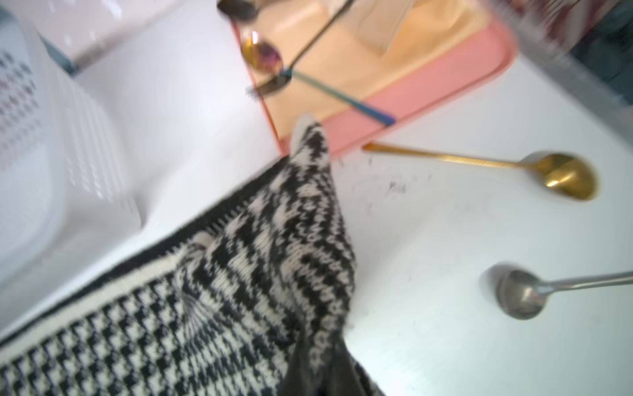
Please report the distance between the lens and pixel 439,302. Pixel 439,302 is at a depth of 194 millimeters.
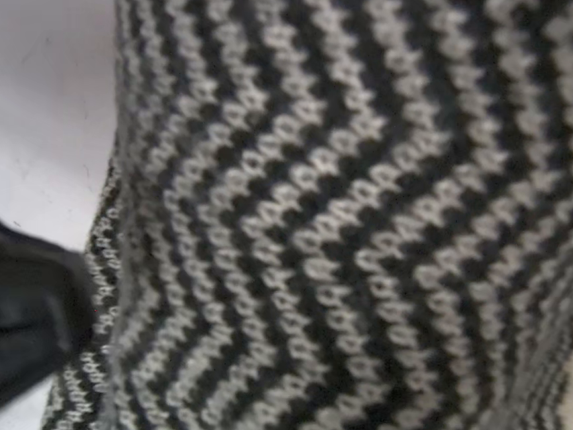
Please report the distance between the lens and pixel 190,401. Pixel 190,401 is at a depth of 80 millimeters.
